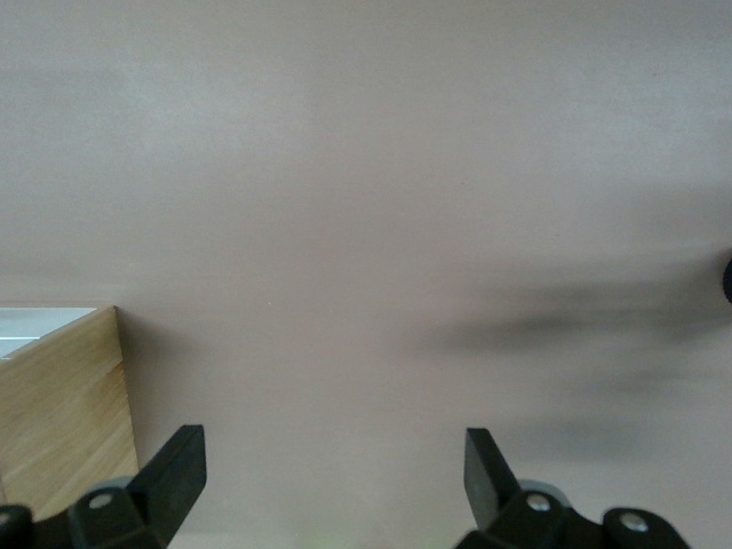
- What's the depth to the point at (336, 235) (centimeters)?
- 52 centimetres
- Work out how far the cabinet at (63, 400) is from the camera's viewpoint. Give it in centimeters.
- 45 centimetres
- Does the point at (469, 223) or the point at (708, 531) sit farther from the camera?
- The point at (708, 531)
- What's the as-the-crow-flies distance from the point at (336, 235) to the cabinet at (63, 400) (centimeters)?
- 34 centimetres
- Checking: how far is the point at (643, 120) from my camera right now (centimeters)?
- 49 centimetres
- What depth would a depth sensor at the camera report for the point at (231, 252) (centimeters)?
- 53 centimetres
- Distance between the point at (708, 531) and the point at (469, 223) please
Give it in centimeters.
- 56 centimetres
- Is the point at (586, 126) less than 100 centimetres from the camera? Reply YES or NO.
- YES
